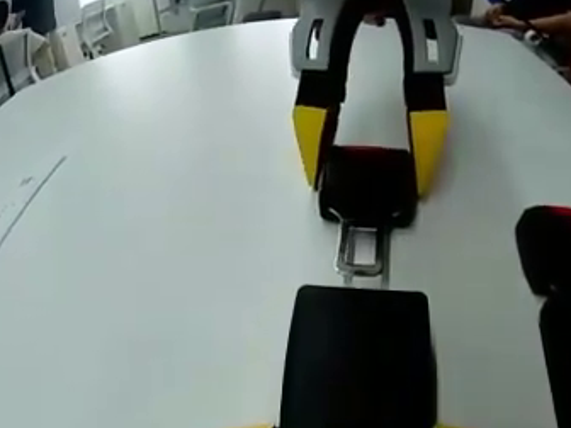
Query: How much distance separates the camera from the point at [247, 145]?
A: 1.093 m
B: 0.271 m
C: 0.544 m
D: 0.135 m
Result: B
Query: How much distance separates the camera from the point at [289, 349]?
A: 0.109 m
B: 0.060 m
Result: A
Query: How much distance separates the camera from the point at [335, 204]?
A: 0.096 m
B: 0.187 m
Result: B
